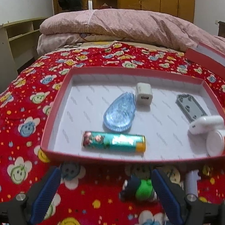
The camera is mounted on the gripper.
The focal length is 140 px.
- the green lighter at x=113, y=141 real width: 21 mm.
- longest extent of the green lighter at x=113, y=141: 80 mm.
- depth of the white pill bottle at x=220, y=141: 140 mm.
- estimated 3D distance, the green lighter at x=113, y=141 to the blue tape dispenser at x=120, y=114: 45 mm.
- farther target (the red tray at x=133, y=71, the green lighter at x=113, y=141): The red tray.
